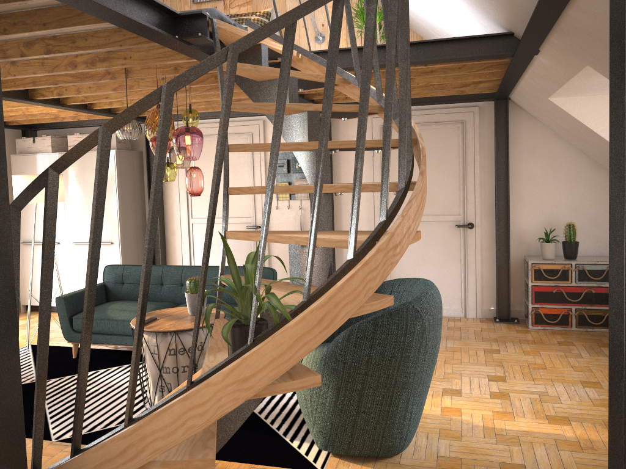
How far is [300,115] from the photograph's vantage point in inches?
124

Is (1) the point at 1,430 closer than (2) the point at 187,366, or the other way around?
(1) the point at 1,430

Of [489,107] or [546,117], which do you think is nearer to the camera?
[546,117]

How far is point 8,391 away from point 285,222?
15.7 ft

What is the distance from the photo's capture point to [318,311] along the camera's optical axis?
1.94m

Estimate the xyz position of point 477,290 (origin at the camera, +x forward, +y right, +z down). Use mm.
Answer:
(5931, 1797, 871)

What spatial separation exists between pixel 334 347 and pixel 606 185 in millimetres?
4032

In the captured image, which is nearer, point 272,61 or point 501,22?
point 501,22

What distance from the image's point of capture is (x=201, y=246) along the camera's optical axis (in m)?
6.79

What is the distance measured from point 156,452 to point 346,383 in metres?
1.30

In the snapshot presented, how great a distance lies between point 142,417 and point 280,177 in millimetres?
4715

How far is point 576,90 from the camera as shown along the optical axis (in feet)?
13.4

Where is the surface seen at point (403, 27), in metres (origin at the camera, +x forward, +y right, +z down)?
(2.52, 0.42, -0.86)

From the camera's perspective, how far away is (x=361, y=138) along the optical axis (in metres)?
2.14

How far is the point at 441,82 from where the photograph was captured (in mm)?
4651

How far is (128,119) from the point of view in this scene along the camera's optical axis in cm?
182

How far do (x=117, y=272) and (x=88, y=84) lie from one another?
188cm

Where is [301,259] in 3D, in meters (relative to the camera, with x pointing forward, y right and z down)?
(2.49, -0.05, 0.22)

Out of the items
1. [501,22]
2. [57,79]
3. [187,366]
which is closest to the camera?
[501,22]

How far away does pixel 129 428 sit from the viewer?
182 cm

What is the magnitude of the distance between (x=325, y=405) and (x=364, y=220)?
341cm

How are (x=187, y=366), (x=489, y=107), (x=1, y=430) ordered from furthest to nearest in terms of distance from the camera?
(x=489, y=107), (x=187, y=366), (x=1, y=430)

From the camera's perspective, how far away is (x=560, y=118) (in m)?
4.81
